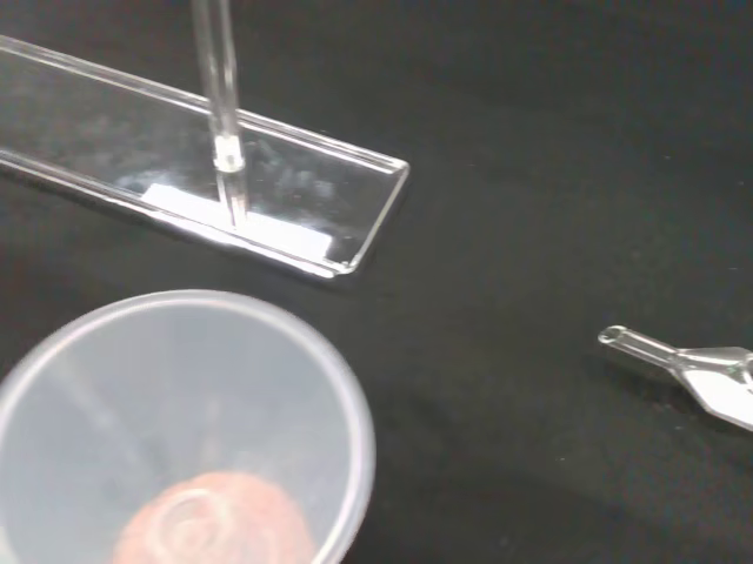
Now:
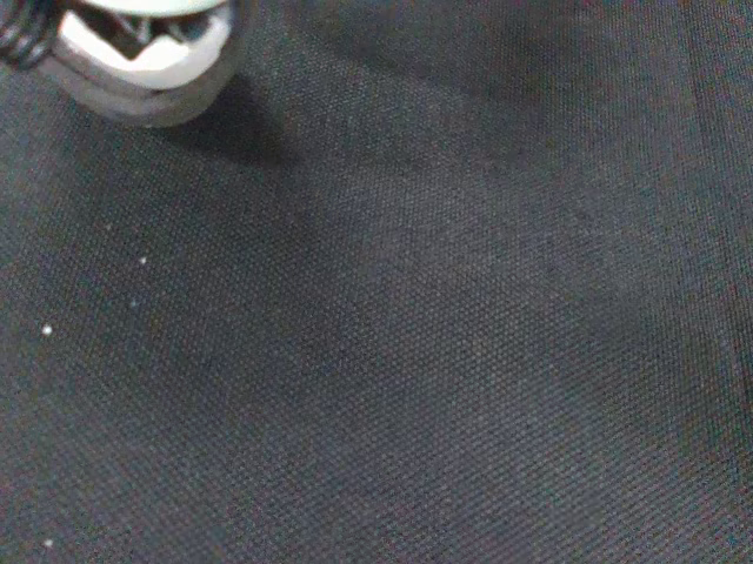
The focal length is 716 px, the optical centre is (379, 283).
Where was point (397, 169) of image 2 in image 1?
out of view
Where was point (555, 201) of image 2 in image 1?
out of view
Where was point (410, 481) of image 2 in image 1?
out of view
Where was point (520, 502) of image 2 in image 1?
out of view
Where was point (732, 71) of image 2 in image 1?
out of view
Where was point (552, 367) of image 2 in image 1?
out of view
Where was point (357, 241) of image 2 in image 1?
out of view
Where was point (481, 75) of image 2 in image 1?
out of view
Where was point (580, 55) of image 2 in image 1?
out of view
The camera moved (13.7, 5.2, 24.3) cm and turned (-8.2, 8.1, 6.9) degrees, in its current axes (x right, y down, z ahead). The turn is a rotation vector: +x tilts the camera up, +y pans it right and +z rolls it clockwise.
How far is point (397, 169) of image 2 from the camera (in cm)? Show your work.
In image 1: out of view, so can't triangulate
Depth by eye ≈ 11.8 cm
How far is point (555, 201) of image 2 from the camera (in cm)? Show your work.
In image 1: out of view, so can't triangulate
Depth by eye ≈ 11.9 cm
